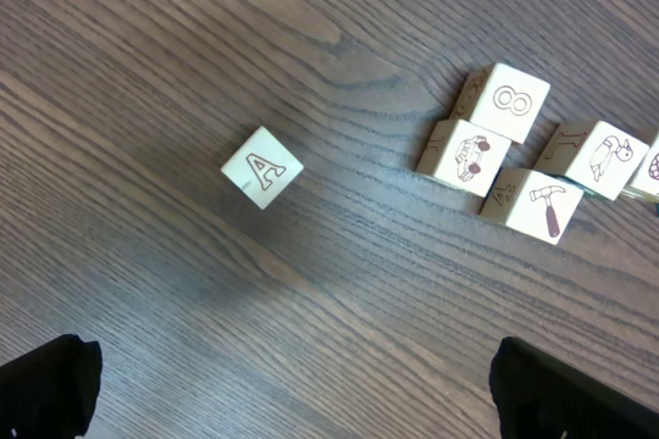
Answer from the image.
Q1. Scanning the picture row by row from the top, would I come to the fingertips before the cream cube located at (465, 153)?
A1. no

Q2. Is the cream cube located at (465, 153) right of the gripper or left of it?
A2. right

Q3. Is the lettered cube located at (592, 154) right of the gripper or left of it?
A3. right

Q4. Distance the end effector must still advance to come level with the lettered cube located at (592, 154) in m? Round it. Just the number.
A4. 0.12

